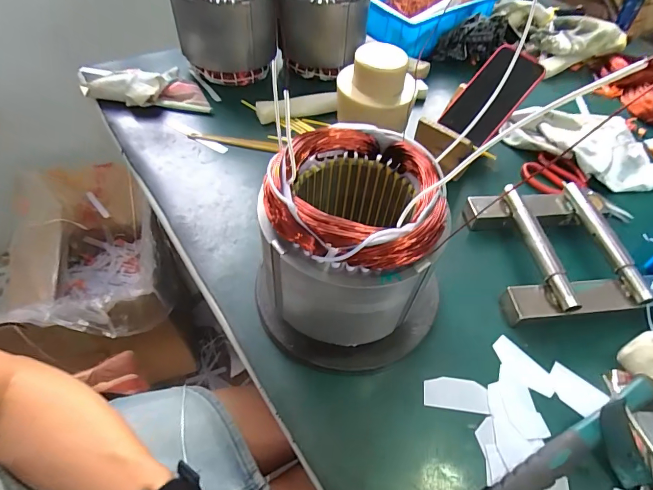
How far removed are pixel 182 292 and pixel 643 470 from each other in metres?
1.000

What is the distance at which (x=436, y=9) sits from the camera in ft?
2.408

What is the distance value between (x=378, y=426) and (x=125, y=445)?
0.670ft

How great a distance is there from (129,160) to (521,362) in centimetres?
54.1

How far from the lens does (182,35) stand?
0.627 meters

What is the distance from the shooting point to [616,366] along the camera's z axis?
379mm

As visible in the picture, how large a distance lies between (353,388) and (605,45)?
873mm

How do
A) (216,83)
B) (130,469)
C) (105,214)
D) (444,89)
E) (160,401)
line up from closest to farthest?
(130,469), (160,401), (216,83), (444,89), (105,214)

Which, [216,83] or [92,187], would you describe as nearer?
[216,83]

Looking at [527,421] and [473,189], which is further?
[473,189]

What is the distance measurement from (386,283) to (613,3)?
1.855 m

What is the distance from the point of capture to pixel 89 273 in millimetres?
1013

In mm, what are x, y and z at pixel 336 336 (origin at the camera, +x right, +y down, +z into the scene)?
(9, 80, 339)

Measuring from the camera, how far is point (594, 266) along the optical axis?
49.0 cm

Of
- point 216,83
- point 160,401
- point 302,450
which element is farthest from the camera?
point 216,83

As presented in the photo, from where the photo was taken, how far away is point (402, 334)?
0.384 metres

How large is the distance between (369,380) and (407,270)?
143 millimetres

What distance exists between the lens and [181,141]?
0.560 m

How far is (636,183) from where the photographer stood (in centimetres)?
56.6

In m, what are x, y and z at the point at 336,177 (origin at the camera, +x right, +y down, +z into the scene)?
(0.010, -0.062, 0.359)

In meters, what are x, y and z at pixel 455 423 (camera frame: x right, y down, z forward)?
(0.120, 0.166, 0.353)

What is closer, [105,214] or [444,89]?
[444,89]

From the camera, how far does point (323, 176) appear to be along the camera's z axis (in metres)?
0.347
